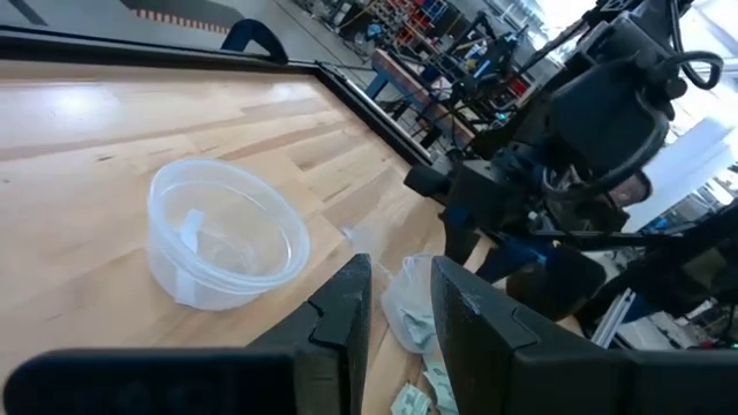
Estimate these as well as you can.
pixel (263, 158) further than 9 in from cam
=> Yes.
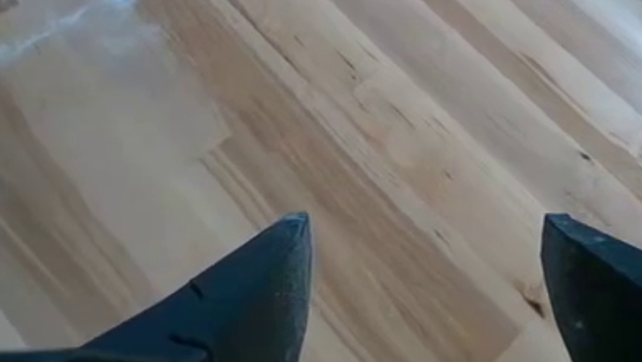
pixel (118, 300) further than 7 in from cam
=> Yes.
